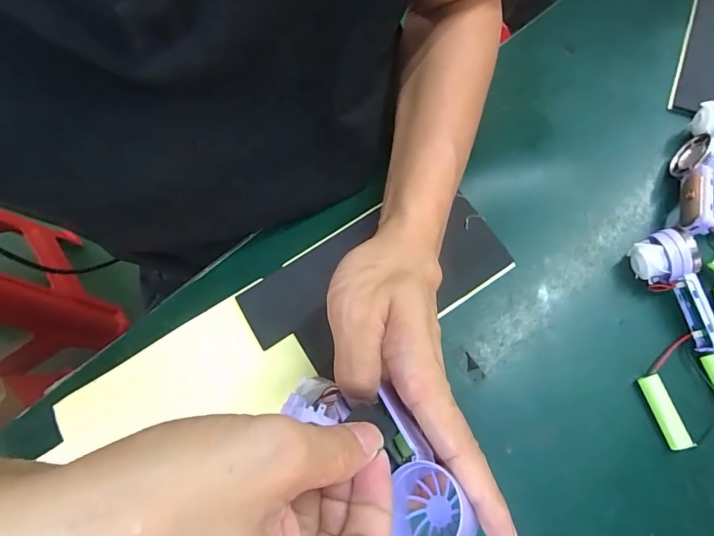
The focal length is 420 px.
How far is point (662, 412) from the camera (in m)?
0.292
